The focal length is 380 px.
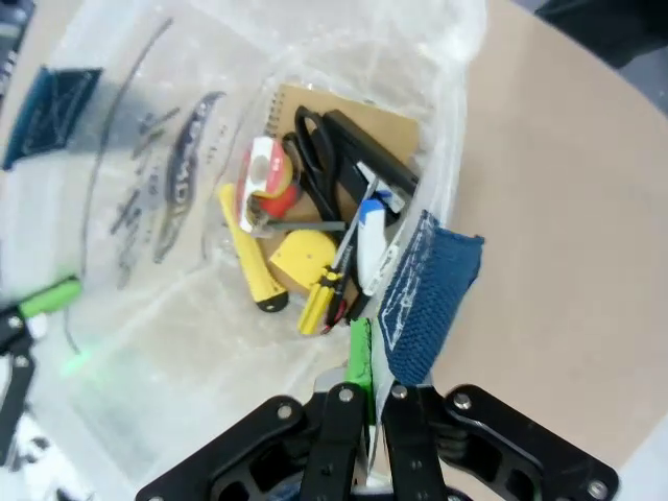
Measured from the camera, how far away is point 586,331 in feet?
1.234

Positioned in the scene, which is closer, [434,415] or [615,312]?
[434,415]

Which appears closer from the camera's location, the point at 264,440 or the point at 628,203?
the point at 264,440

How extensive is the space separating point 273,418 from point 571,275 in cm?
38.9

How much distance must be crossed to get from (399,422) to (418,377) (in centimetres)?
1.9

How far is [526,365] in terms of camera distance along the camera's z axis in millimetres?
389

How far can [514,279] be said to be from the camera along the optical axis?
378 millimetres

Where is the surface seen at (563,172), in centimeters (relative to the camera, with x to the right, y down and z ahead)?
(24.2, -9.2, 35.5)

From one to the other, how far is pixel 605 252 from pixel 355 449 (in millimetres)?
412

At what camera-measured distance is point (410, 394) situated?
4.11 inches

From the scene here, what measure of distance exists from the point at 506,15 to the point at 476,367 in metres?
0.398

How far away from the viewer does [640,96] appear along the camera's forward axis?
0.319 metres

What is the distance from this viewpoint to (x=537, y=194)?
1.190ft

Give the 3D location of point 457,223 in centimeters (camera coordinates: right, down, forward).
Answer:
(12.2, -3.5, 37.6)

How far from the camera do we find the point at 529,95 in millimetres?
345

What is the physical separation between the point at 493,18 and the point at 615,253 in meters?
0.299

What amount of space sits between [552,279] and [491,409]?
0.339 meters

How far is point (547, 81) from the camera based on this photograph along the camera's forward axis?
0.339 metres

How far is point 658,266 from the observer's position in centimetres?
35.1

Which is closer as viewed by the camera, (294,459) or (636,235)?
(294,459)

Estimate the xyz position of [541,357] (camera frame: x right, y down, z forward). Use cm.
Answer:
(23.3, 11.5, 38.6)
